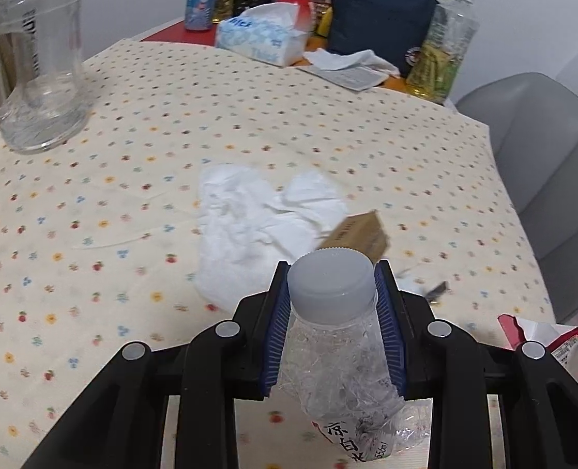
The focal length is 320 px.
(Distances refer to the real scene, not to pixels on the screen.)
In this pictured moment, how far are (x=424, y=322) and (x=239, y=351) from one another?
2.04 inches

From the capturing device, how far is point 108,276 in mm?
194

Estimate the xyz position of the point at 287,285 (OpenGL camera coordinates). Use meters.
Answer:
(-0.001, -0.018, -0.113)

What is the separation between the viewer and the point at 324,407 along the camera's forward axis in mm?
115

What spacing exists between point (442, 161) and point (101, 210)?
0.386m

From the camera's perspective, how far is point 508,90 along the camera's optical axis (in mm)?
482

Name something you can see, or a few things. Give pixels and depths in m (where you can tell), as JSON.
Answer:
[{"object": "flowered tablecloth", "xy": [73, 221], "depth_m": 0.213}, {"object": "small cardboard box", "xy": [358, 234], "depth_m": 0.205}, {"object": "crushed clear plastic bottle", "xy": [347, 371]}, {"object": "tissue box", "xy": [262, 35], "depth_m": 0.431}, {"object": "large clear water jug", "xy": [40, 51]}]

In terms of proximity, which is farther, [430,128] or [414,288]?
[430,128]

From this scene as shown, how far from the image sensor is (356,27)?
0.510m

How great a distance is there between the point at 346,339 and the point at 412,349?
43 millimetres

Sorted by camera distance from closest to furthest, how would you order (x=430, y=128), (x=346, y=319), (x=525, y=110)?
1. (x=346, y=319)
2. (x=430, y=128)
3. (x=525, y=110)

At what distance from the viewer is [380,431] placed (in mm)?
112

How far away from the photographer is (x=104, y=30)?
848 millimetres

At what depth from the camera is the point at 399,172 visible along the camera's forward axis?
333 mm

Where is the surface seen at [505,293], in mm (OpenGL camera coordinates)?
(196, -62, -241)

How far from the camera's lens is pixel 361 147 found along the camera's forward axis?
0.349m

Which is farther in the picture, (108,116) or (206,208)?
(108,116)

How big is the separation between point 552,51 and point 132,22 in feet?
4.813
